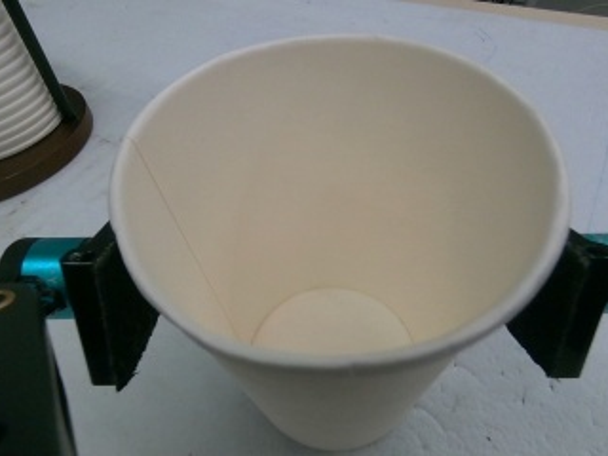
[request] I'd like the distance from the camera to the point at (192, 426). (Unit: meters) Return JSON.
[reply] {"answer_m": 0.125}
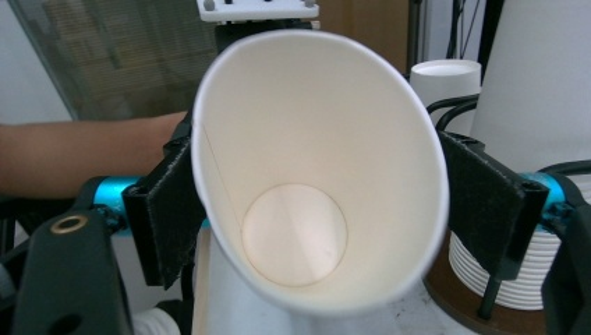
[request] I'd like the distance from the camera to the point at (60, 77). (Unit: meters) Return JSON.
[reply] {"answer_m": 1.837}
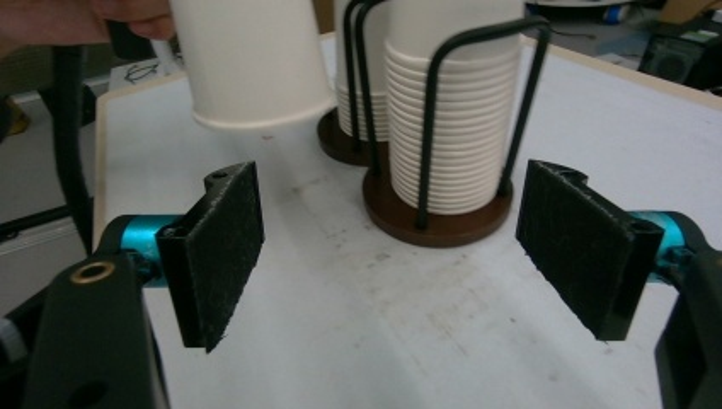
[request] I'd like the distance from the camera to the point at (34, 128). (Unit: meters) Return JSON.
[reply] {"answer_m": 1.803}
